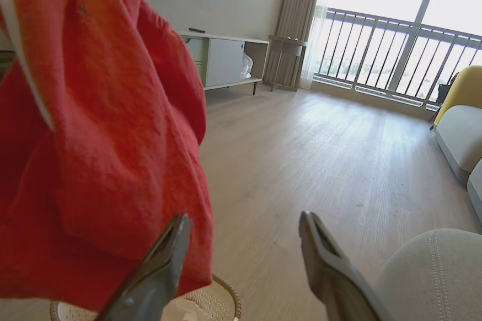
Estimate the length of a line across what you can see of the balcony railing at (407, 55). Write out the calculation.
True size ≈ 80.9 cm
Edges: (399, 98), (414, 23)
Size in pixels = sqrt((414 - 399)^2 + (98 - 23)^2) = 76 px
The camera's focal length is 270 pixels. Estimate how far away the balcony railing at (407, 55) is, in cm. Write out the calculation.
Depth = focal length * true size / size in pixels = 270 * 80.9 / 76 = 287.4 cm
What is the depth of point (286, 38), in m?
2.882
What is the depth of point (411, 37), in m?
2.955
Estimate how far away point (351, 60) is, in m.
3.296
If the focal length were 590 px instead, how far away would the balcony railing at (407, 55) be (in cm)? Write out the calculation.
Depth = focal length * true size / size in pixels = 590 * 80.9 / 76 = 628.0 cm
